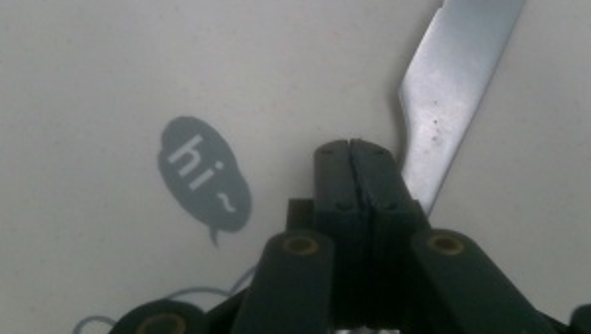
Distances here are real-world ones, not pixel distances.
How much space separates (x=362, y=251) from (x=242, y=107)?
0.052 m

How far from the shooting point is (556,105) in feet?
0.368

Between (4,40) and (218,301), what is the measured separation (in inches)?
3.39

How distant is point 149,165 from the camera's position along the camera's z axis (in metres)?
0.110

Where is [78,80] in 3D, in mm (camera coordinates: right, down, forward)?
(-56, -22, 110)

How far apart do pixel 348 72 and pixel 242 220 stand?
1.86 inches

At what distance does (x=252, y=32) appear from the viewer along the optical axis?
0.111m

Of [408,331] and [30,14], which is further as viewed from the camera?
[30,14]

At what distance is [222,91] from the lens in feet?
0.362

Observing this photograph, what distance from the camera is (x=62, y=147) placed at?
0.110 m

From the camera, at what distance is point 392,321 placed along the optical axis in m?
0.080

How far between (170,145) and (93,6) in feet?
0.135

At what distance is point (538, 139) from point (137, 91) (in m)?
0.106

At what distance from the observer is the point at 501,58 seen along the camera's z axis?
112mm

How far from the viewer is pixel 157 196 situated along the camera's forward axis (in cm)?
11.0

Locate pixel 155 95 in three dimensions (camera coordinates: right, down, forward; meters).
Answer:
(-0.036, -0.018, 0.110)

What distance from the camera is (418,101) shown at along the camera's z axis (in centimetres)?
11.1

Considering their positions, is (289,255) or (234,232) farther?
(234,232)

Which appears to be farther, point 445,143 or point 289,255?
point 445,143

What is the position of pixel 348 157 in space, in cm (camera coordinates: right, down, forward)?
(1.2, -0.2, 9.5)

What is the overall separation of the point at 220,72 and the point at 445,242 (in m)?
0.070
